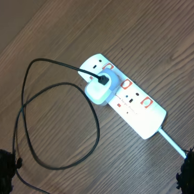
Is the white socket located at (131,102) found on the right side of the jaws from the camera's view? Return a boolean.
true

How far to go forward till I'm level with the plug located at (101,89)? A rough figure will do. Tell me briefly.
23 cm along the approach axis.

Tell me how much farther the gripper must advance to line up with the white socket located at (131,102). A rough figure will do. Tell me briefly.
Still 23 cm.

